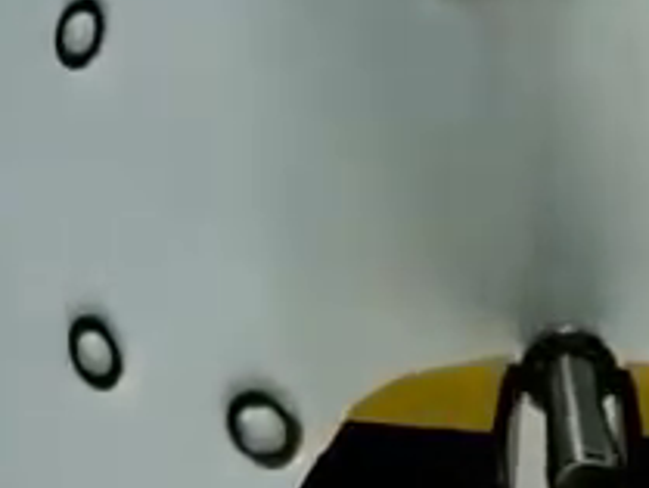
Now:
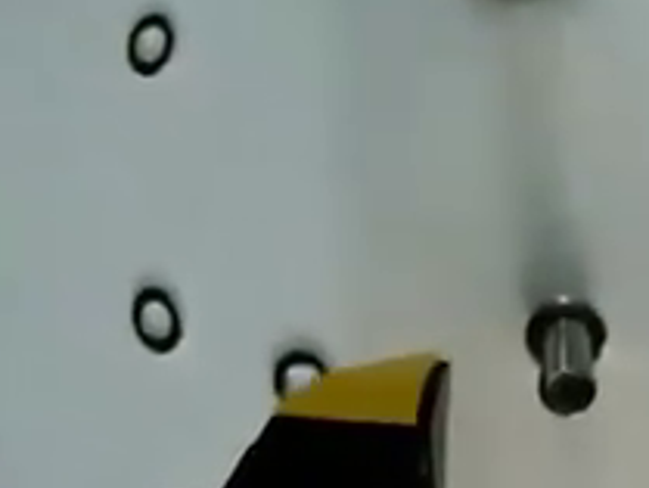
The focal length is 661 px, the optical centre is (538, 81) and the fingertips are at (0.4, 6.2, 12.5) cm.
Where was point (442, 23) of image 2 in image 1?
[414, 2]
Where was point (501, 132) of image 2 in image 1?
[484, 130]
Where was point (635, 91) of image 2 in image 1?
[643, 79]
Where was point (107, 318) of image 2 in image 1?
[43, 349]
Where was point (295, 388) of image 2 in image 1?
[254, 431]
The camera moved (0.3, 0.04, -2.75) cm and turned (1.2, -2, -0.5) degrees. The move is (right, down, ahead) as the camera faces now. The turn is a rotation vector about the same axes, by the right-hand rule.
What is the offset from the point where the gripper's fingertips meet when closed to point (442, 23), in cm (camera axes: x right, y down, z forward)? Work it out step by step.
Match in image 1: (414, 2)
Lens distortion: small
Without the rotation = (414, 2) rotated by (-1.2, 2, 0.5) degrees = (439, 15)
Disparity in y = 15 - 23 = -8 px, too small to triangulate
Depth by eye ≈ 17.1 cm
Right of the camera = (x - centre x) * depth / focal length = (442 - 538) * 17.1 / 661 = -2.5 cm
Down from the camera = (y - centre y) * depth / focal length = (23 - 81) * 17.1 / 661 = -1.5 cm
From the fingertips = (right, down, depth) - fingertips = (-2.5, -1.5, 17.1) - (0.4, 6.2, 12.5) = (-2.9, -7.7, 4.6) cm
Would the fingertips close on that exact spot? no
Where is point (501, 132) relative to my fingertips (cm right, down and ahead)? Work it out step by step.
Match in image 1: (484, 130)
Lens distortion: too large to triangulate
Depth by eye ≈ 16.4 cm
Right of the camera = (x - centre x) * depth / focal length = (501 - 538) * 16.4 / 661 = -0.9 cm
Down from the camera = (y - centre y) * depth / focal length = (132 - 81) * 16.4 / 661 = 1.3 cm
From the fingertips = (right, down, depth) - fingertips = (-0.9, 1.3, 16.4) - (0.4, 6.2, 12.5) = (-1.3, -4.9, 3.9) cm
Would the fingertips close on that exact spot? no
